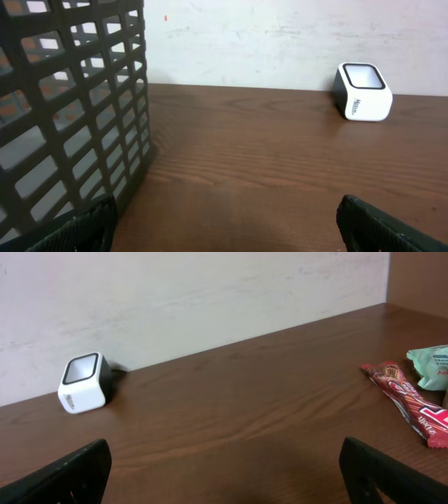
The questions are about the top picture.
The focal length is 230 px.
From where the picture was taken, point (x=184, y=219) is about 27 cm away.
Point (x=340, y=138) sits 41 cm from the camera.
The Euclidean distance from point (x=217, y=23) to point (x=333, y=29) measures 27 cm.
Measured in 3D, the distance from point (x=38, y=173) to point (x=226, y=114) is 36 cm.
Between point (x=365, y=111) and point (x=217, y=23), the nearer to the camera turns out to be point (x=365, y=111).
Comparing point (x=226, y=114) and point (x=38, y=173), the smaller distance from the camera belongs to point (x=38, y=173).
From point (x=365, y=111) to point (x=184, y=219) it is 40 cm.
